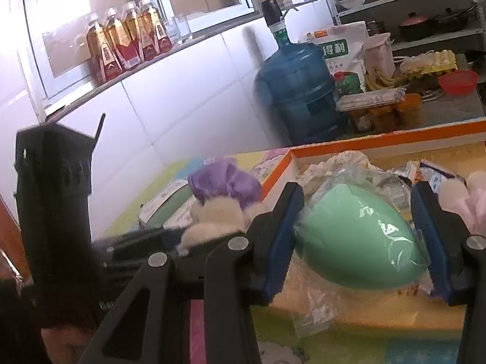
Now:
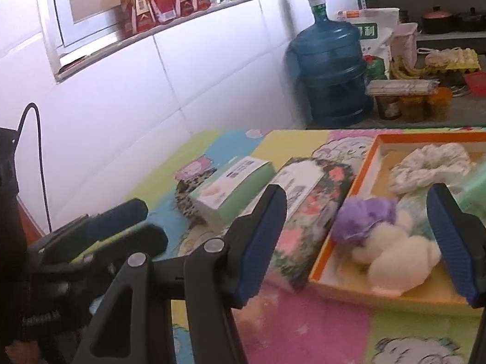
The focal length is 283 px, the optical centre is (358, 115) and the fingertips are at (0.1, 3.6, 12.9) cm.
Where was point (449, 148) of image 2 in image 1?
[344, 155]
